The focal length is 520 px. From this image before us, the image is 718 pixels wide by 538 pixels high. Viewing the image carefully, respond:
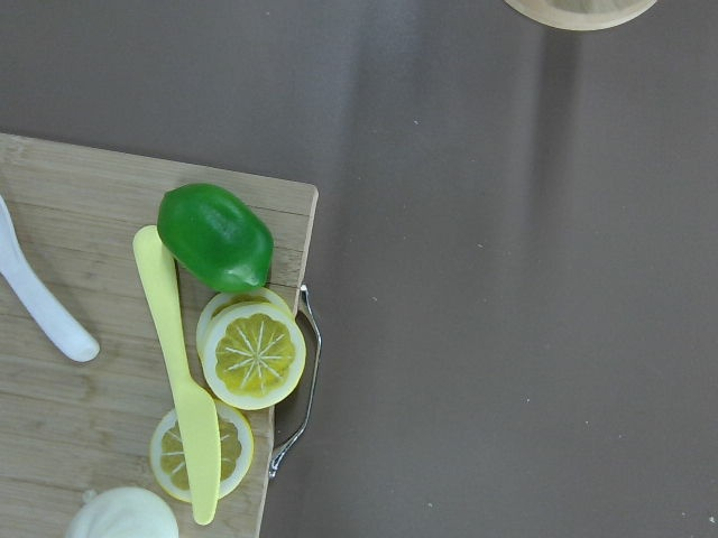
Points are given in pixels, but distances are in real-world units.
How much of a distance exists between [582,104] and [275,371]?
262 millimetres

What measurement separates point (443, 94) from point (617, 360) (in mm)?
204

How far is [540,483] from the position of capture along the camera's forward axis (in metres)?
0.32

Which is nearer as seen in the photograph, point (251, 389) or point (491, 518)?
point (251, 389)

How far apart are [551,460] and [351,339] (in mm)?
144

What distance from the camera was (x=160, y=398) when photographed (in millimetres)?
302

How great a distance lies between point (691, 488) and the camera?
0.32 m

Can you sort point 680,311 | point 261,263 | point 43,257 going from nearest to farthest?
point 261,263, point 43,257, point 680,311

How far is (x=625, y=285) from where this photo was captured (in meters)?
0.33

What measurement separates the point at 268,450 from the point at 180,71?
0.25m

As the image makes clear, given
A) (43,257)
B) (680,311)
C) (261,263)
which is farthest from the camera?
(680,311)

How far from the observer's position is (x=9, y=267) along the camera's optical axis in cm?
29.3

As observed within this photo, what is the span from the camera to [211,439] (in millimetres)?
292

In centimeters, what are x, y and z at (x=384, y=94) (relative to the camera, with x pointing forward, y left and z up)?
(34.2, -1.6, 11.4)

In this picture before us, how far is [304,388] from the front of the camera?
32.0 cm

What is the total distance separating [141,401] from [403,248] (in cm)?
18.2

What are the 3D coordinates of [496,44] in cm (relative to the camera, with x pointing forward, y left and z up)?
(34.7, -9.1, 15.0)

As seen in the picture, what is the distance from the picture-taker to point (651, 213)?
0.34 metres

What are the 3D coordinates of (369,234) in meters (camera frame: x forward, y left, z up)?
(0.332, -0.006, 0.021)

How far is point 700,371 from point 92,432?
0.37 meters

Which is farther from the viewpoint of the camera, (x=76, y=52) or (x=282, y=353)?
(x=76, y=52)

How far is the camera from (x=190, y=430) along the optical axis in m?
0.29

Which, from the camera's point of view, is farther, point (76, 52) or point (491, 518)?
point (76, 52)
